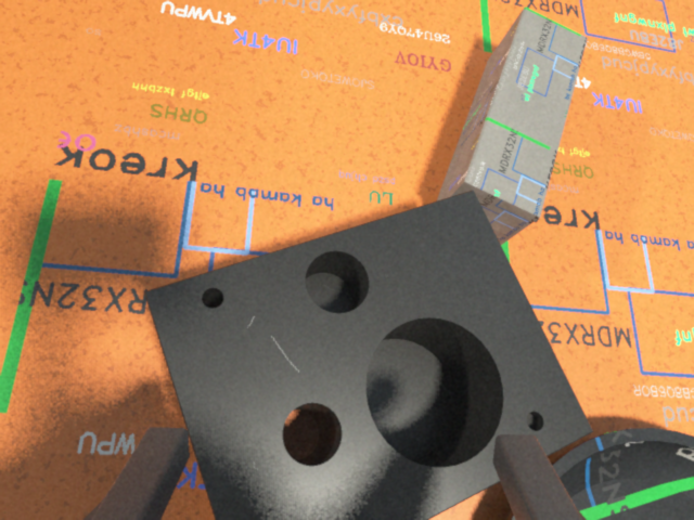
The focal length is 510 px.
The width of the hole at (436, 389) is 5 cm.
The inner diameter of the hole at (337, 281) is 2 cm.
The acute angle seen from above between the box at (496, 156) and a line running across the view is 68 deg.
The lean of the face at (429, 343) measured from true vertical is 1 deg.
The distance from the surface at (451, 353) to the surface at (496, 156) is 8 cm.
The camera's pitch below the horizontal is 67 deg.
